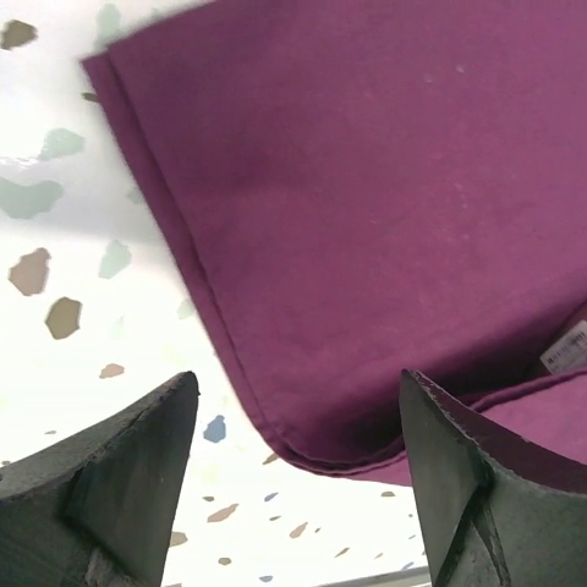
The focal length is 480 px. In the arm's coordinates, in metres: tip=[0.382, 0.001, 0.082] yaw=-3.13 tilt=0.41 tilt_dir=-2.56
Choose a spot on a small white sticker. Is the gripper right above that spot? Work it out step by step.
Small white sticker: at (580, 347)
Where the gripper would land: (248, 265)
Offset right in the image: about 0.204 m
Offset up in the image: about -0.095 m
Image right, in the arm's axes = (cos(yaw), sin(yaw)) = (cos(-3.13), sin(-3.13)) = (-1.000, -0.012)
Image up, in the arm's axes = (-sin(yaw), cos(yaw)) = (0.012, -1.000)
Move = offset right * image right + offset up * image up = 0.204 * (-1.000, -0.012) + (-0.095) * (0.012, -1.000) = (-0.205, 0.093) m
New position = tip + move = (0.382, 0.001) + (-0.205, 0.093) = (0.177, 0.094) m
Distance to move = sqrt((-0.205)^2 + 0.093^2) = 0.225 m
Lined up (within 0.02 m)? 0.225 >= 0.02, so no
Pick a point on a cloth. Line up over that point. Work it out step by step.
Cloth: at (393, 186)
Where the gripper would land: (248, 265)
Offset right in the image: about 0.066 m
Offset up in the image: about 0.025 m
Image right, in the arm's axes = (cos(yaw), sin(yaw)) = (cos(-3.13), sin(-3.13)) = (-1.000, -0.012)
Image up, in the arm's axes = (-sin(yaw), cos(yaw)) = (0.012, -1.000)
Move = offset right * image right + offset up * image up = 0.066 * (-1.000, -0.012) + 0.025 * (0.012, -1.000) = (-0.066, -0.026) m
New position = tip + move = (0.382, 0.001) + (-0.066, -0.026) = (0.316, -0.025) m
Distance to move = sqrt((-0.066)^2 + (-0.026)^2) = 0.071 m
Lined up before moving (within 0.02 m)? 0.071 >= 0.02, so no
